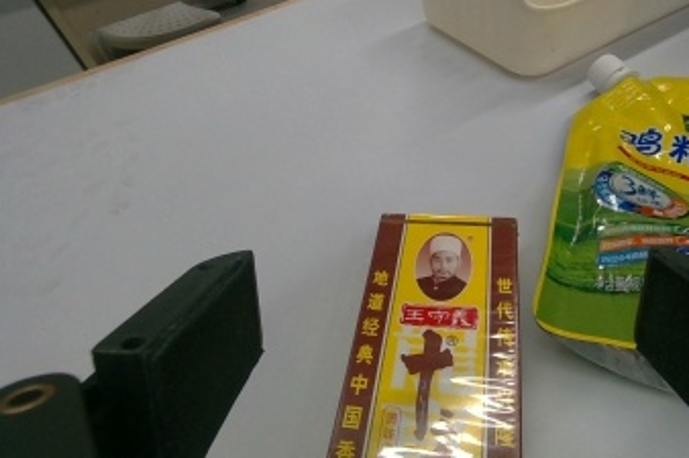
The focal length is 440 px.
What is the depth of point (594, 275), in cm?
16.4
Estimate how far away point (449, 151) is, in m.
0.25
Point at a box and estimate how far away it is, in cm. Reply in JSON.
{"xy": [427, 432], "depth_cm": 13.5}
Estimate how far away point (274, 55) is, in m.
0.34
